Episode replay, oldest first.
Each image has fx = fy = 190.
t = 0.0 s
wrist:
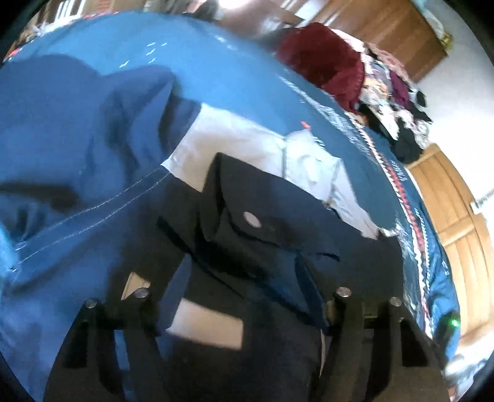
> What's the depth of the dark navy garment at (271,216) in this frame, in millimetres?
179
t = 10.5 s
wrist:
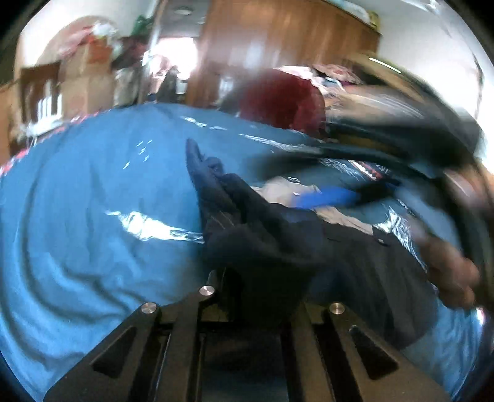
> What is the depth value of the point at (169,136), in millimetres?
460
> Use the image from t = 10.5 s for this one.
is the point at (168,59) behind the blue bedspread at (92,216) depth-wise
yes
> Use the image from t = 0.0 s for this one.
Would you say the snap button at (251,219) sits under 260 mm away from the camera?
yes
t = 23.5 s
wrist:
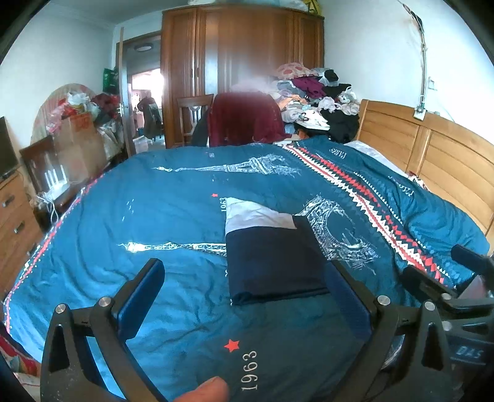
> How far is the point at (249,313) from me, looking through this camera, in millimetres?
363
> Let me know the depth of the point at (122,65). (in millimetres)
1531
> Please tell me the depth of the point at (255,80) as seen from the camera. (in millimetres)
1728
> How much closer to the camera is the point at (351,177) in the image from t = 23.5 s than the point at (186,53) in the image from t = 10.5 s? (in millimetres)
602
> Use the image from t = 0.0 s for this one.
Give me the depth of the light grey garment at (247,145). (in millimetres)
220
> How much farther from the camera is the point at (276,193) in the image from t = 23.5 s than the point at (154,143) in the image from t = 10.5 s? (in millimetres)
382
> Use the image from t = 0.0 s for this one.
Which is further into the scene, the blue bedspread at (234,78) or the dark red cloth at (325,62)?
dark red cloth
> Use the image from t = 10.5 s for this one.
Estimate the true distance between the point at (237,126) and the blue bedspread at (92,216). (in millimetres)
763
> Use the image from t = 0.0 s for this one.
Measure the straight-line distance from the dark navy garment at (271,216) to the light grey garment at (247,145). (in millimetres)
95
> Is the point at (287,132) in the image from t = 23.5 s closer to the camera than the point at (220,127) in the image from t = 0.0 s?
no
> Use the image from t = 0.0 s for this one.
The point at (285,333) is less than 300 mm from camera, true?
yes
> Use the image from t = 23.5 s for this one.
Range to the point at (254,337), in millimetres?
314
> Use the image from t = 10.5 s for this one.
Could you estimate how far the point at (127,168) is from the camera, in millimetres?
290
